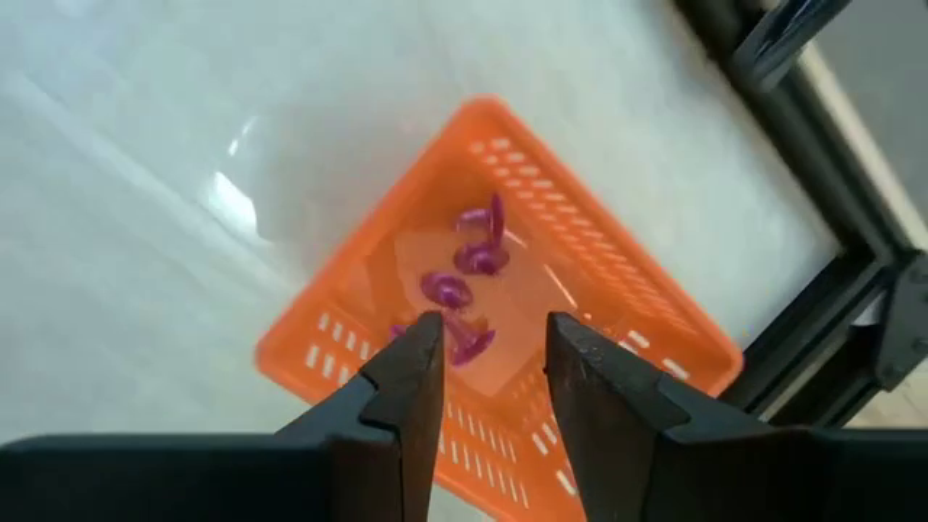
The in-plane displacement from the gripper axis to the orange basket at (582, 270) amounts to 0.046 m to the right and 0.027 m down.
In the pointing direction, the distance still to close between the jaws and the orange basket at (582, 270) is 0.109 m.
